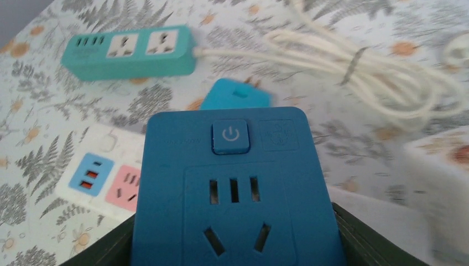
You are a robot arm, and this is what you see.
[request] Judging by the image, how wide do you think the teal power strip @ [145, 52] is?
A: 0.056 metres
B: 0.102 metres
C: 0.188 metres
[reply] A
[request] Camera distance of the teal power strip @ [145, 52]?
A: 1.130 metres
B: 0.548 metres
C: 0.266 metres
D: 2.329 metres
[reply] C
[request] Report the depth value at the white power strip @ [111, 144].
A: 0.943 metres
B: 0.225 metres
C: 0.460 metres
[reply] B
